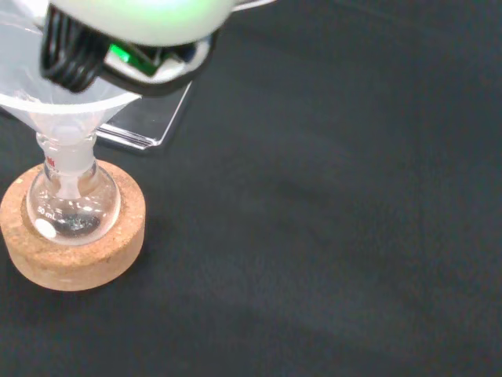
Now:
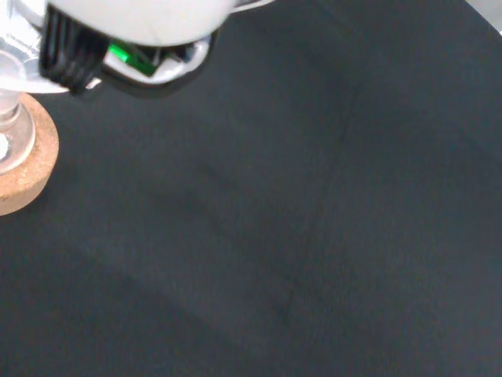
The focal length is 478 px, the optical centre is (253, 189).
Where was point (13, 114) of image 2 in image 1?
[93, 173]
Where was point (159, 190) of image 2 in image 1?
[250, 218]
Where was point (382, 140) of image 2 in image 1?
[461, 106]
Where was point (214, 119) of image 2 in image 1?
[281, 138]
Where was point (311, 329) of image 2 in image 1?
[460, 317]
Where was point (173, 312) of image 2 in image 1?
[304, 334]
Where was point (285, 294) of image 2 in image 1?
[417, 287]
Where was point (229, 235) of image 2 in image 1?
[334, 242]
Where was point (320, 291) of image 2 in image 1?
[455, 275]
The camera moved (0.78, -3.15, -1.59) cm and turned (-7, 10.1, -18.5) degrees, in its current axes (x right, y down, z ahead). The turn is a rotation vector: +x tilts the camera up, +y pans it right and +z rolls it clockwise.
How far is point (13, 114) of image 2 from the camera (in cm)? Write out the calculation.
In image 1: (93, 173)
Lens distortion: small
Without the rotation = (93, 173) rotated by (7, -10.1, 18.5) degrees = (15, 42)
Disparity in y = 42 − 114 = -72 px
Pixels from centre = 42 − 189 = -147 px
Depth = (focal length × move down − pixels from centre × move ahead) ÷ disparity = (478 × (-3.15) − (-147) × (-1.59)) ÷ (-72) = (-1505.7 − 233.73) ÷ (-72) = -1739.43 ÷ (-72) = 24.2 cm
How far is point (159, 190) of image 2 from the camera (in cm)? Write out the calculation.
In image 1: (250, 218)
Lens distortion: small
Without the rotation = (250, 218) rotated by (7, -10.1, 18.5) degrees = (166, 144)
Disparity in y = 144 − 190 = -46 px
Pixels from centre = 144 − 189 = -45 px
Depth = (focal length × move down − pixels from centre × move ahead) ÷ disparity = (478 × (-3.15) − (-45) × (-1.59)) ÷ (-46) = (-1505.7 − 71.55) ÷ (-46) = -1577.25 ÷ (-46) = 34.3 cm
